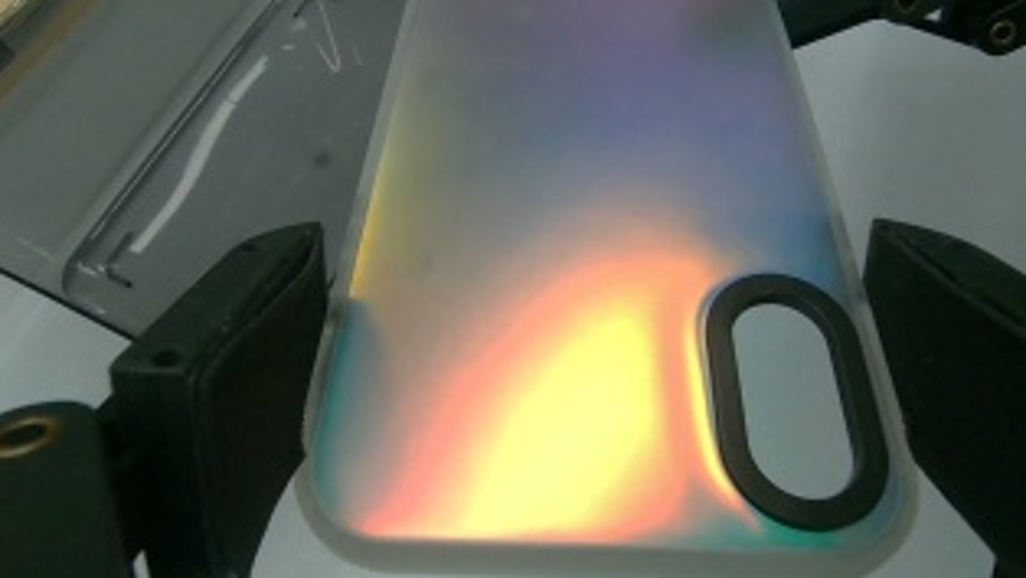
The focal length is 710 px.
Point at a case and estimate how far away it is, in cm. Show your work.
Position in the image: (599, 207)
Edge pixels: (356, 229), (842, 245)
Apparent size = sqrt((842 - 356)**2 + (245 - 229)**2) = 486 px
Physical size ~ 6.3 cm
Distance from the camera = focal length * physical size / apparent size = 710 * 6.3 / 486 = 9.2 cm
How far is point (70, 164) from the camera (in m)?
0.352
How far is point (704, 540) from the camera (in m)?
0.074
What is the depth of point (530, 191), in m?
0.096
